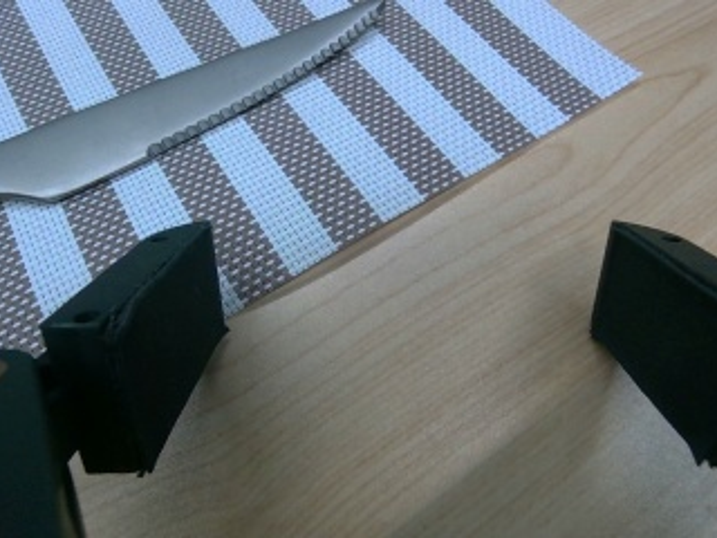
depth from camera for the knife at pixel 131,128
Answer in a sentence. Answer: In camera coordinates, the knife at pixel 131,128 has a depth of 11.6 cm.
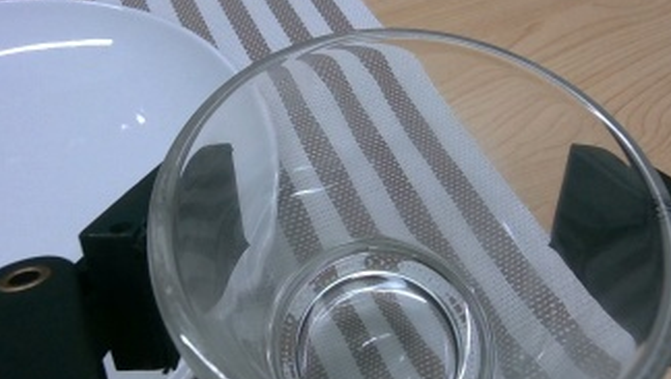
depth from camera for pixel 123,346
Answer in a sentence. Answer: In camera coordinates, pixel 123,346 has a depth of 8.0 cm.
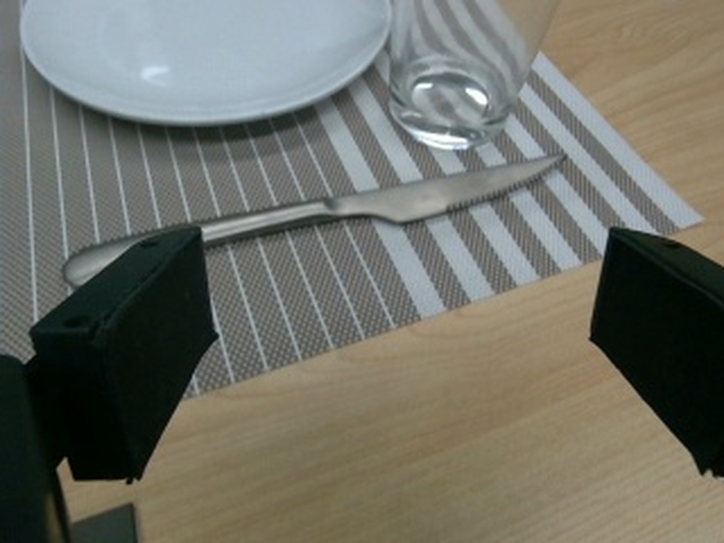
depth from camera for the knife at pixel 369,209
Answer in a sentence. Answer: In camera coordinates, the knife at pixel 369,209 has a depth of 22.0 cm.
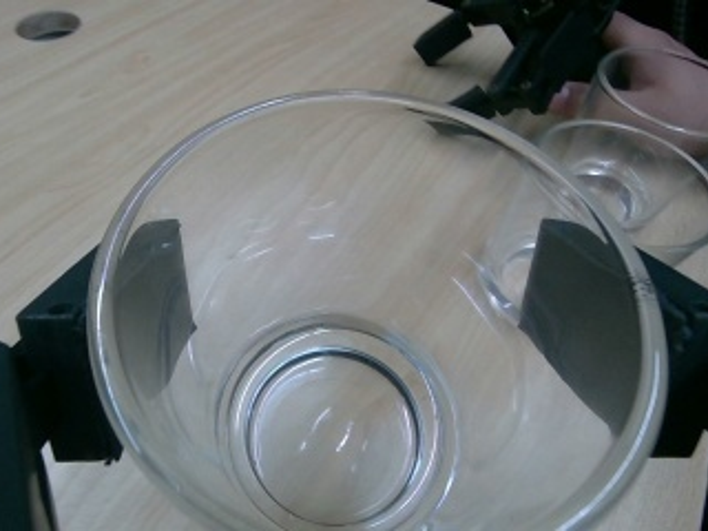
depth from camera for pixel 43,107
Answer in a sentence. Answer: In camera coordinates, pixel 43,107 has a depth of 31.5 cm.
